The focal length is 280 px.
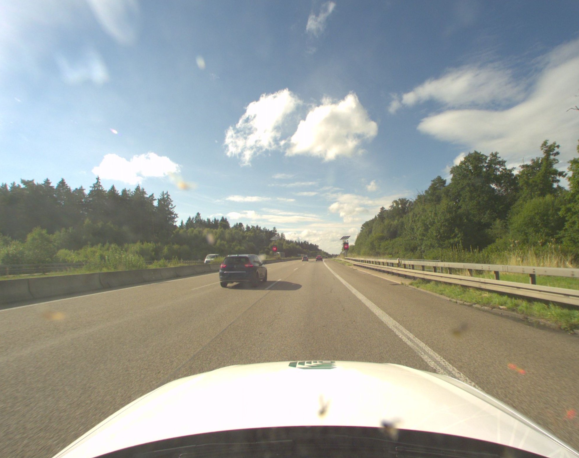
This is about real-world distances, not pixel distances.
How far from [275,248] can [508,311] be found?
73.1 m

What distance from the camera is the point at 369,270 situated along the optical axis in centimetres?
2531

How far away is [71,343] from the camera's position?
5.27 metres

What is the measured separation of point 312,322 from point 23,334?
19.8ft

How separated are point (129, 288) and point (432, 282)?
14769 mm

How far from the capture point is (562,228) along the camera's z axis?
42679mm

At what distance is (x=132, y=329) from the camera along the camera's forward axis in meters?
6.18

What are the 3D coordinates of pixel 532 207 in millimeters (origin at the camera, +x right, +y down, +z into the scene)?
(39972, -3474, 44671)

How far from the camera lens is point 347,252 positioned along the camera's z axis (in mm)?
76622

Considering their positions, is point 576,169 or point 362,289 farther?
point 576,169

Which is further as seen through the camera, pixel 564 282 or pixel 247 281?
pixel 247 281

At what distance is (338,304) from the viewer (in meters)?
8.74

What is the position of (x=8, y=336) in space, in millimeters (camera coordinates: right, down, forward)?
(-5620, 2147, 5965)

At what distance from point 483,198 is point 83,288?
80736mm

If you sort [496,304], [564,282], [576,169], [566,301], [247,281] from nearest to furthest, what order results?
1. [566,301]
2. [496,304]
3. [564,282]
4. [247,281]
5. [576,169]

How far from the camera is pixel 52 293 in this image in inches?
473

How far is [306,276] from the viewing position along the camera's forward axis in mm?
20663

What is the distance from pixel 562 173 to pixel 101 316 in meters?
75.8

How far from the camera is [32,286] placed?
11.5 metres

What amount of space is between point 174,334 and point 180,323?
41.5 inches

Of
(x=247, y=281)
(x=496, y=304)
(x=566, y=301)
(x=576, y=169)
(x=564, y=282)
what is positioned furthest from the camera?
(x=576, y=169)

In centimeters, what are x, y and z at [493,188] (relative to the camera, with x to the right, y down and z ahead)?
(5126, -985, 6921)
